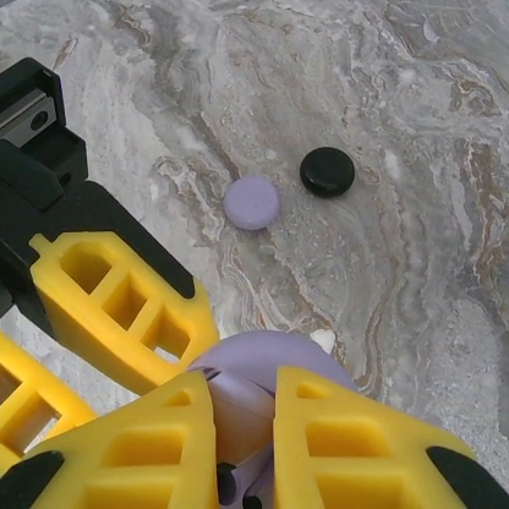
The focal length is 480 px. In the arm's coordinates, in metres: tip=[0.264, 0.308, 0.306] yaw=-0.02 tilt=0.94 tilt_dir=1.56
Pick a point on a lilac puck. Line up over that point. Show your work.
Lilac puck: pixel (251, 201)
Spot straight below the gripper: (243, 396)
Error right in the picture ≈ 0.006 m
Error up in the picture ≈ 0.198 m
Picture right, in the arm's axes = (cos(yaw), sin(yaw)) = (cos(-0.02), sin(-0.02)) = (1.000, -0.020)
Picture up, in the arm's axes = (-sin(yaw), cos(yaw)) = (0.020, 1.000)
Move = error right × picture right + error up × picture up = 0.006 × (1.000, -0.020) + 0.198 × (0.020, 1.000) = (0.010, 0.198) m
New position = tip + move = (0.264, 0.308) + (0.010, 0.198) = (0.274, 0.506) m
Length of the move = √(0.010² + 0.198²) = 0.198 m
Already lined up (within 0.02 m)? 0.198 ≥ 0.02, so no
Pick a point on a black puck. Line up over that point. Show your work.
Black puck: pixel (327, 171)
Spot straight below the gripper: (243, 396)
Error right in the picture ≈ 0.075 m
Error up in the picture ≈ 0.225 m
Picture right, in the arm's axes = (cos(yaw), sin(yaw)) = (cos(-0.02), sin(-0.02)) = (1.000, -0.020)
Picture up, in the arm's axes = (-sin(yaw), cos(yaw)) = (0.020, 1.000)
Move = error right × picture right + error up × picture up = 0.075 × (1.000, -0.020) + 0.225 × (0.020, 1.000) = (0.080, 0.224) m
New position = tip + move = (0.264, 0.308) + (0.080, 0.224) = (0.344, 0.532) m
Length of the move = √(0.080² + 0.224²) = 0.238 m
Already lined up (within 0.02 m)? 0.238 ≥ 0.02, so no
